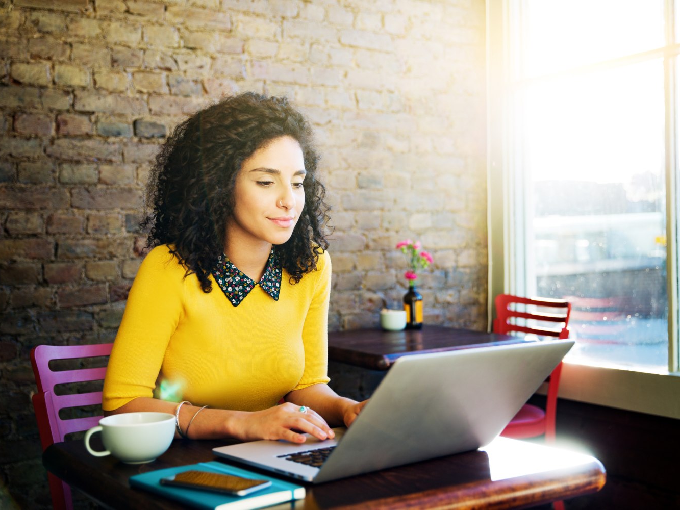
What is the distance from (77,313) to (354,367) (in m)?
1.32

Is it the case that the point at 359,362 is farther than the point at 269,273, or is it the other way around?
the point at 359,362

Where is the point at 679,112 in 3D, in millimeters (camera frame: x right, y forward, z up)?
(1451, 2927, 608)

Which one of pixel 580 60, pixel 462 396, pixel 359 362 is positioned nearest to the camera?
pixel 462 396

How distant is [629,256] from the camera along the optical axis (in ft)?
10.4

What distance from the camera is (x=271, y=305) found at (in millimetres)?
1635

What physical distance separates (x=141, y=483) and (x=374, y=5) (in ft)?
9.82

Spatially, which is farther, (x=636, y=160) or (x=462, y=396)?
(x=636, y=160)

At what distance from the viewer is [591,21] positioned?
131 inches

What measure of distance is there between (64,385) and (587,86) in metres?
2.75

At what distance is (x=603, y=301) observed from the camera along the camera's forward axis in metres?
3.28

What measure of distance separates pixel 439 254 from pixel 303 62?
4.02 feet

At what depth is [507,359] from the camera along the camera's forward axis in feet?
3.28

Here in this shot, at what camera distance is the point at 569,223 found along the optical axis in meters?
3.48

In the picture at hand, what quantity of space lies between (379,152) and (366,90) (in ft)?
1.04

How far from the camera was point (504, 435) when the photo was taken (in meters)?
2.77

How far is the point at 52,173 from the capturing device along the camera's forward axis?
267 centimetres

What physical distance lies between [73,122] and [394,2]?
1750 millimetres

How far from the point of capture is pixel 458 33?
3749mm

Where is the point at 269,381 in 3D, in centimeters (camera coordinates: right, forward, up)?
(-17, 161, -30)

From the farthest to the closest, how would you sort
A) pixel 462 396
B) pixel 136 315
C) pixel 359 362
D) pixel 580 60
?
1. pixel 580 60
2. pixel 359 362
3. pixel 136 315
4. pixel 462 396

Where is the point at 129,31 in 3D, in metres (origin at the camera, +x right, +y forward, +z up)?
(-0.86, 2.83, 0.92)
